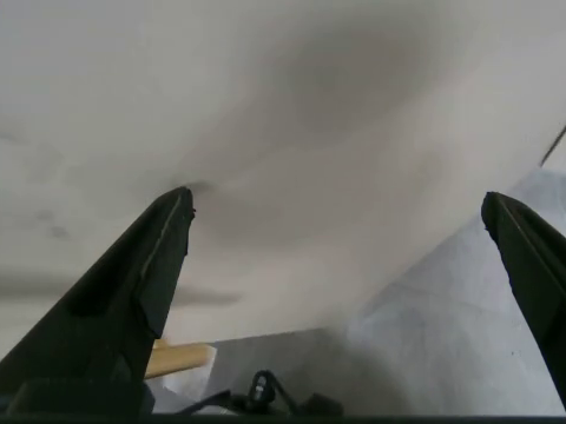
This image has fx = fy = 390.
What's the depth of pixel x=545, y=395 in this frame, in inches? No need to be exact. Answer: Its depth is about 22 inches.
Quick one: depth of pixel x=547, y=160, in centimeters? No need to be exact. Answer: Depth: 50 centimeters.
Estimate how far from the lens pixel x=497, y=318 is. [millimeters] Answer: Estimated at 612 millimeters.
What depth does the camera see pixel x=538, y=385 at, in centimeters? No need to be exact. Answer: 57 centimeters, roughly.
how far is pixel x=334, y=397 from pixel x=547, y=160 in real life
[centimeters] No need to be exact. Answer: About 52 centimeters apart.
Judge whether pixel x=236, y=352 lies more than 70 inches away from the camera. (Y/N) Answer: N
